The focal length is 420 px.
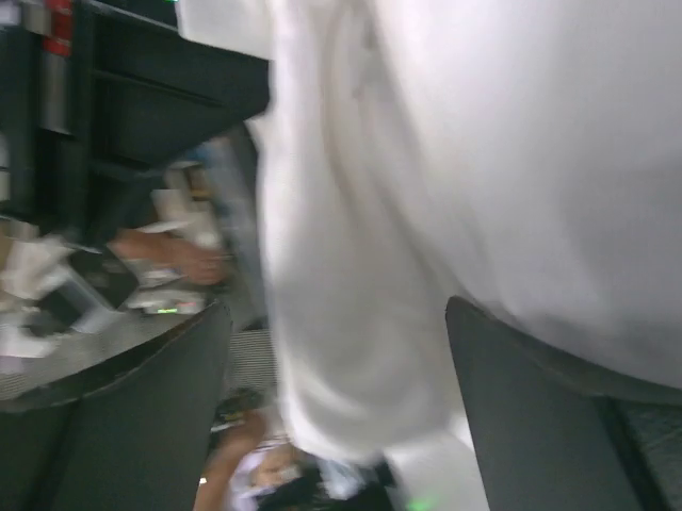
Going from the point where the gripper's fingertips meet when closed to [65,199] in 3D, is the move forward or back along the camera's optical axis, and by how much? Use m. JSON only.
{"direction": "forward", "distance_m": 0.025}

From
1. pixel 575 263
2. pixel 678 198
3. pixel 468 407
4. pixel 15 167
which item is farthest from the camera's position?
pixel 15 167

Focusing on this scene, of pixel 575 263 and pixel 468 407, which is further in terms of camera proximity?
pixel 468 407

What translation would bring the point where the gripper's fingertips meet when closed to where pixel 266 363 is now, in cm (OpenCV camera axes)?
(-18.6, 25.3, 89.6)

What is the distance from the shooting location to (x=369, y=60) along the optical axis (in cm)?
14.7

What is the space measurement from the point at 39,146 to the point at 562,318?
0.197 meters

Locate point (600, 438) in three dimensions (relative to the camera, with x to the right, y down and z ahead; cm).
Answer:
(3.9, 2.7, 6.1)

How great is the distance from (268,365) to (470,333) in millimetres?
980

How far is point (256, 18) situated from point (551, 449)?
0.169m

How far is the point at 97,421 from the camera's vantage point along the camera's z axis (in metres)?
0.067

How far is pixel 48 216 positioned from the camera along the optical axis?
0.174 metres

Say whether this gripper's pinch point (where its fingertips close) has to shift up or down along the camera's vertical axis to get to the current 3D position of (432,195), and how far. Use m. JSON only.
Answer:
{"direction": "up", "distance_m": 0.038}

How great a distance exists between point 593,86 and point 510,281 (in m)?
0.056

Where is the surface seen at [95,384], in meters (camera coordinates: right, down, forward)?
(-0.045, 0.024, 0.075)

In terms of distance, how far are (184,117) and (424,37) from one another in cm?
10.6

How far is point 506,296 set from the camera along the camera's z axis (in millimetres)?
123

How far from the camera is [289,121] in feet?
0.475

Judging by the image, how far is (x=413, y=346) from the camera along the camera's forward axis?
6.35 inches

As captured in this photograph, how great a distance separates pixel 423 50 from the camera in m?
0.123

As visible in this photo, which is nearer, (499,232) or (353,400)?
(499,232)

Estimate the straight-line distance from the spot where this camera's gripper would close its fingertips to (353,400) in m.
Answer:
0.043

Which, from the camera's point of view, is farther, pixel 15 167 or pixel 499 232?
pixel 15 167

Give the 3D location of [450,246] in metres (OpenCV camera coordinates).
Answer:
(0.036, -0.003, 0.138)

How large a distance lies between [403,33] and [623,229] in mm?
86

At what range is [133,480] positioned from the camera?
78mm

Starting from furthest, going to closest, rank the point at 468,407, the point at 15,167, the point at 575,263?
1. the point at 15,167
2. the point at 468,407
3. the point at 575,263

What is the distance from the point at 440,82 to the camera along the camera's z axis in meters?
0.120
